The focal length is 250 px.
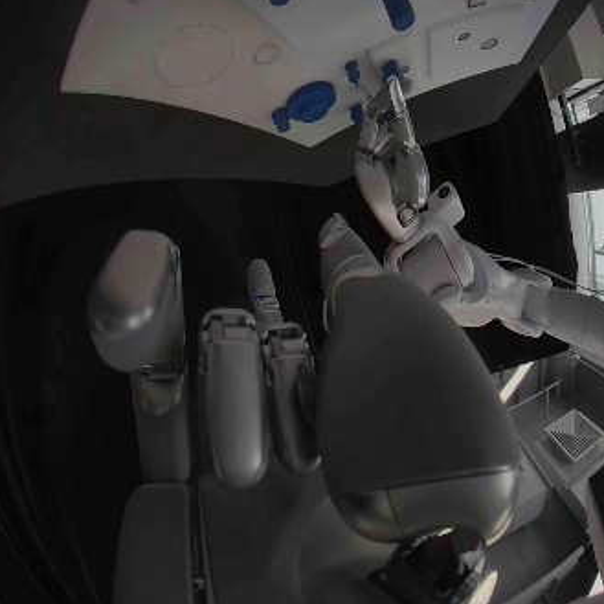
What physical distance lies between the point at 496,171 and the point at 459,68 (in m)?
1.25

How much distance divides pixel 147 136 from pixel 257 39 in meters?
0.15

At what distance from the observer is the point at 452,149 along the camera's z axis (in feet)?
3.55

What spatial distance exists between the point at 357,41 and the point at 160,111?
0.20 metres

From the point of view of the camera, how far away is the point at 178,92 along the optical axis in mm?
175

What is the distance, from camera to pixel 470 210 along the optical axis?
1.15 meters

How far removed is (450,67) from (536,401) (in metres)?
2.83

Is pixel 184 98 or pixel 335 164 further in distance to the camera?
pixel 335 164

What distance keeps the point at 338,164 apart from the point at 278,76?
44.9cm

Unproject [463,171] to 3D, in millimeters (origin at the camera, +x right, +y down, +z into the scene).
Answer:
(882, -582, 1101)

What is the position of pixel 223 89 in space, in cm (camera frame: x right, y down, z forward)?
(-7.8, -16.1, 19.6)

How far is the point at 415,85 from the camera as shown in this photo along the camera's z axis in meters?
0.28

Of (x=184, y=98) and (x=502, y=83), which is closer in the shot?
(x=184, y=98)

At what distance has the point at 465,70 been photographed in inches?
9.52

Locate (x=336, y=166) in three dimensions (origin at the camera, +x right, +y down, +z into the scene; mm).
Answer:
(94, -303, 641)

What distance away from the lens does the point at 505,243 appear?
3.758 feet

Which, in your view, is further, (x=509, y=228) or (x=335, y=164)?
(x=509, y=228)

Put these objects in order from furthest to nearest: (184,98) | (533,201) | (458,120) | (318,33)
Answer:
(533,201)
(458,120)
(184,98)
(318,33)

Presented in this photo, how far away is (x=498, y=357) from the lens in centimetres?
111.9

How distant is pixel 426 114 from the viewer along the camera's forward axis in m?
0.41

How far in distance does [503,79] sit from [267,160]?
46.7 cm

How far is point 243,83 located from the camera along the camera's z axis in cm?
19.9

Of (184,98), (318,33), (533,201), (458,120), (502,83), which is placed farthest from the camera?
(533,201)
